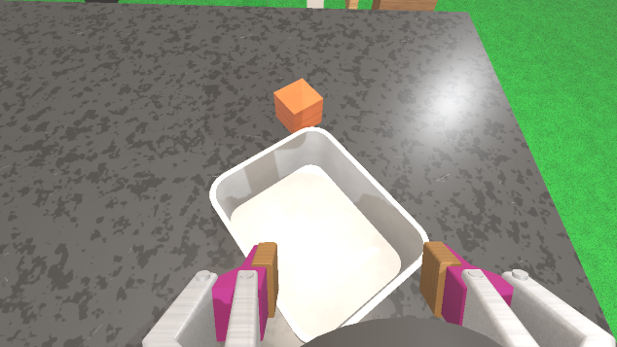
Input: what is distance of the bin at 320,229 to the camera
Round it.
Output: 0.28 m
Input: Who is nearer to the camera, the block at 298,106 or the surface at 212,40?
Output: the block at 298,106
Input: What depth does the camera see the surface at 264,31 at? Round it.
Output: 0.43 m
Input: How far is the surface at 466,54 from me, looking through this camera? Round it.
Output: 0.41 m
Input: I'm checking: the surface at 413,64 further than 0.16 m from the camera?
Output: yes
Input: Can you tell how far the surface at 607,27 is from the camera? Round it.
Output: 1.96 m
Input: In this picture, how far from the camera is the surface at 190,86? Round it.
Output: 0.37 m
